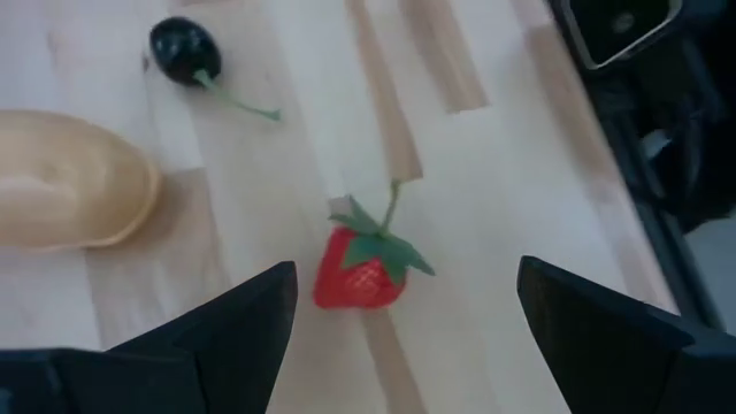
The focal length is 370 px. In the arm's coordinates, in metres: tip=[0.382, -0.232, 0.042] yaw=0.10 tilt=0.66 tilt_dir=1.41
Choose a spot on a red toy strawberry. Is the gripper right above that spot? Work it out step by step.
Red toy strawberry: pixel (369, 258)
Going straight down, the gripper lands at: (393, 281)
Offset right in the image ≈ -0.008 m
Offset up in the image ≈ 0.007 m
Image right, in the arm's axes = (cos(yaw), sin(yaw)) = (cos(0.10), sin(0.10)) = (0.995, 0.100)
Image up, in the arm's axes = (-sin(yaw), cos(yaw)) = (-0.100, 0.995)
Move = offset right × image right + offset up × image up = -0.008 × (0.995, 0.100) + 0.007 × (-0.100, 0.995) = (-0.009, 0.006) m
New position = tip + move = (0.382, -0.232) + (-0.009, 0.006) = (0.373, -0.226) m
Length of the move = √((-0.009)² + 0.006²) = 0.011 m
Lined up (within 0.02 m)? 0.011 < 0.02, so yes
